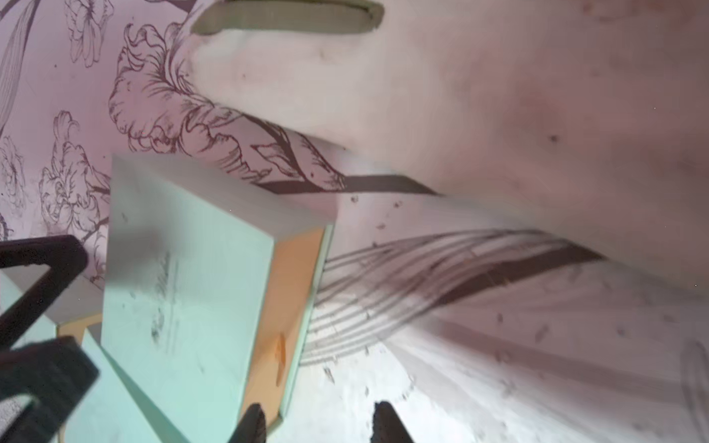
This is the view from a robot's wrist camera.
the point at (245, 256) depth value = 10 cm
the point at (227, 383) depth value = 11 cm
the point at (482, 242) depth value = 11 cm
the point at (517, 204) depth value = 9 cm
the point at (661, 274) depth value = 8 cm
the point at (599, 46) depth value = 8 cm
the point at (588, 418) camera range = 10 cm
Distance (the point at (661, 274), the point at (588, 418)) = 4 cm
